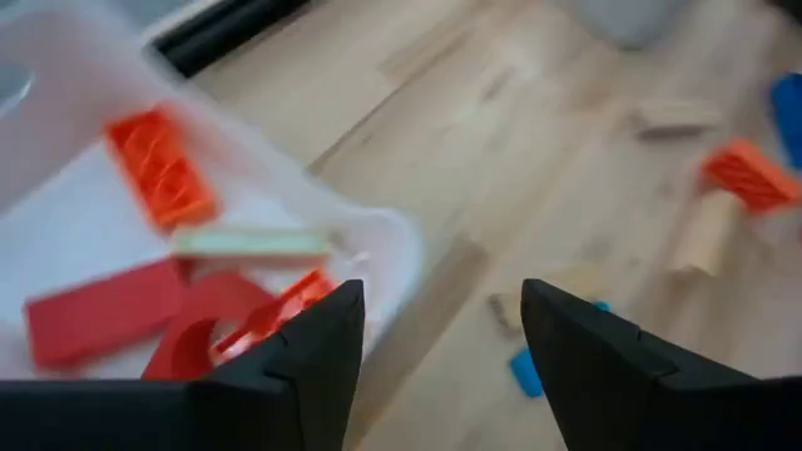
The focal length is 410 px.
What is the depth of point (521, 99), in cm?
32.2
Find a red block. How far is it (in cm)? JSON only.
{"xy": [93, 318], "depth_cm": 17.7}
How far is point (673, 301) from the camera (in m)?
0.293
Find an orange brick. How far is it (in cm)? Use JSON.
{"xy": [736, 168], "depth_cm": 32.2}
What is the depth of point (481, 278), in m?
0.264
